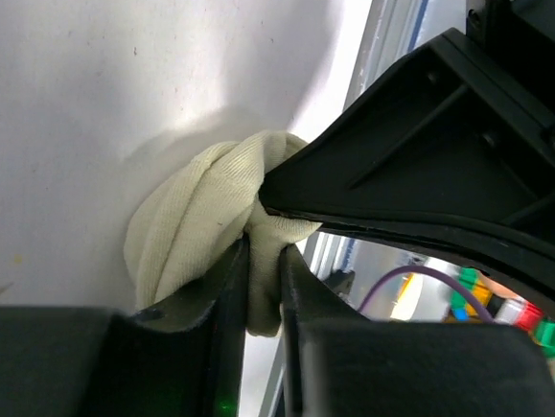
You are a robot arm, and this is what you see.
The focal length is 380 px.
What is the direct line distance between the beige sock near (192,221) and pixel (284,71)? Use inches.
2.8
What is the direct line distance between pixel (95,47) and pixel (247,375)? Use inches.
7.7
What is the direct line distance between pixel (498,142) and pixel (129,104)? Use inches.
4.0
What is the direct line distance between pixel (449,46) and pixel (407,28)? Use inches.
5.8
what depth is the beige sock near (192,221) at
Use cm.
10.9
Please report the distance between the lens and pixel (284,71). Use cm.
14.4
